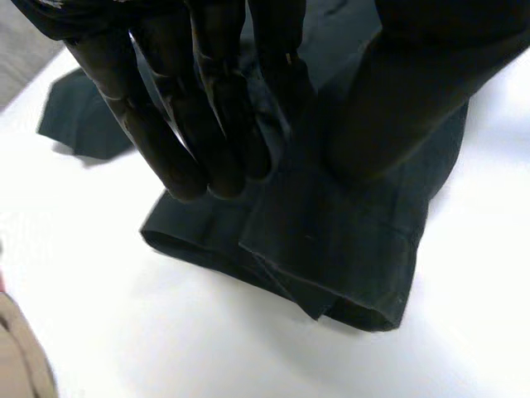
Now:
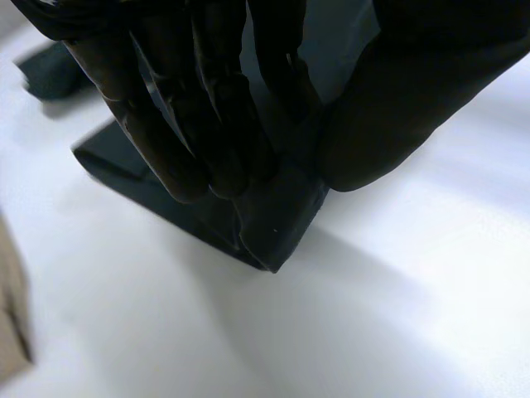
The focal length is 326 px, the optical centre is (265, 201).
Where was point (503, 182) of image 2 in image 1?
[505, 205]
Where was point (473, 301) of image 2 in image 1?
[500, 339]
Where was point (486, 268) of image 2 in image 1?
[506, 300]
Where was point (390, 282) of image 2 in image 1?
[413, 328]
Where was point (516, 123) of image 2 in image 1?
[505, 140]
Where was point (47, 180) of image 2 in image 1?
[51, 259]
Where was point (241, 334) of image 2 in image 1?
out of view
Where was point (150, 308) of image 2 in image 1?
[177, 386]
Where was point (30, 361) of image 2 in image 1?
out of view
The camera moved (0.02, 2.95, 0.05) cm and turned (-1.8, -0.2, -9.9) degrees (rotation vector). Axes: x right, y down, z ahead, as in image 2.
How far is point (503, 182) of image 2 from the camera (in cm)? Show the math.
Match in image 1: (505, 205)
Lens distortion: small
Without the rotation = (505, 205) rotated by (1.8, 0.2, 9.9) degrees = (503, 236)
Shift in y = 236 - 182 = 54 px
Pixels from centre = 236 - 201 = 35 px
Depth = (focal length * move down - pixels from centre * move ahead) / shift = (326 * 2.95 - 35 * 0.05) / 54 = (961.7 - 1.75) / 54 = 959.95 / 54 = 17.8 cm
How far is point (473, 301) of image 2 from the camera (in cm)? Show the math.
Match in image 1: (500, 339)
Lens distortion: small
Without the rotation = (500, 339) rotated by (1.8, 0.2, 9.9) degrees = (472, 365)
Shift in y = 365 - 301 = 64 px
Pixels from centre = 365 - 201 = 164 px
Depth = (focal length * move down - pixels from centre * move ahead) / shift = (326 * 2.95 - 164 * 0.05) / 64 = (961.7 - 8.2) / 64 = 953.5 / 64 = 14.9 cm
